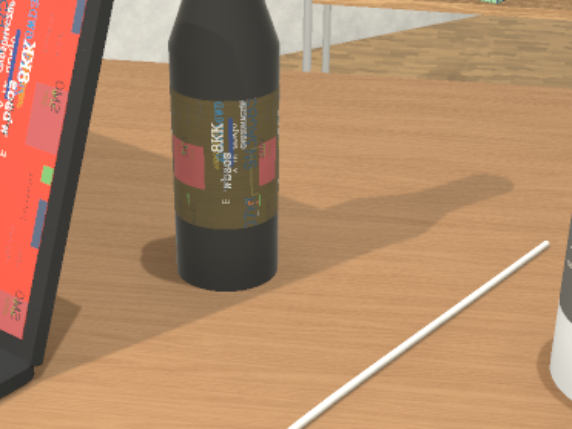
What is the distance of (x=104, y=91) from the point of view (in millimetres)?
948

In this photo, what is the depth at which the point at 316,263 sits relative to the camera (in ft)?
2.23

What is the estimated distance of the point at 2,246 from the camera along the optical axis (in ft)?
1.86

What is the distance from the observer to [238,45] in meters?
0.59
